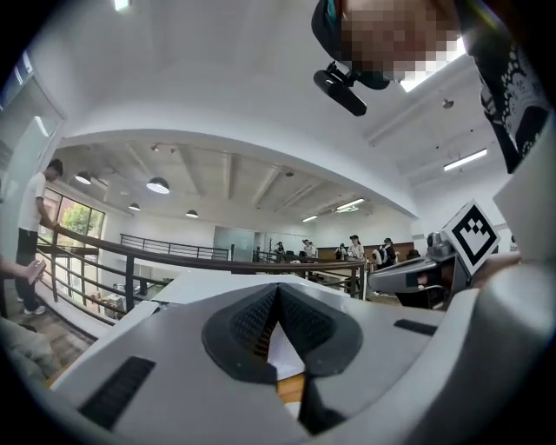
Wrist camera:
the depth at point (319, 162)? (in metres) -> 1.515 m or so.
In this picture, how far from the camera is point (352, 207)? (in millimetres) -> I'd say 4337 mm.
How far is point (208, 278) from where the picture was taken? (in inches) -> Depth: 13.8 in.
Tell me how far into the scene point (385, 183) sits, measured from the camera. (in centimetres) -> Roughly 220.6 cm from the viewpoint.
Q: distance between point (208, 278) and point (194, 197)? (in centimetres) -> Around 553.0 cm.
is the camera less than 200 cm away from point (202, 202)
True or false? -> false
